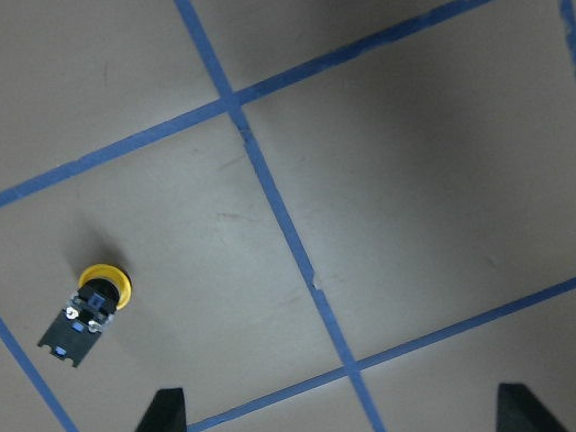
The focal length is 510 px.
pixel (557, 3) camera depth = 34.8 centimeters
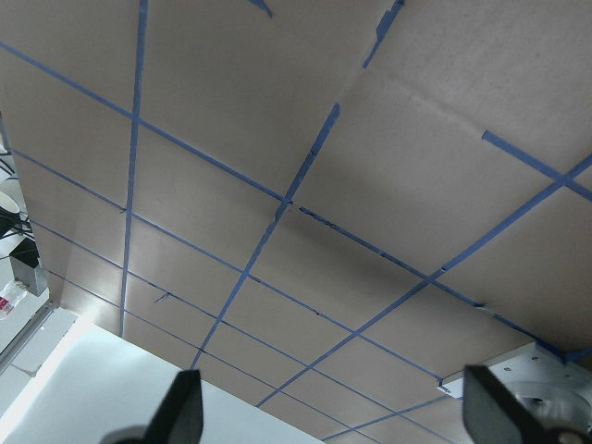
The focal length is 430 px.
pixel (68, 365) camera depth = 221.5 centimeters
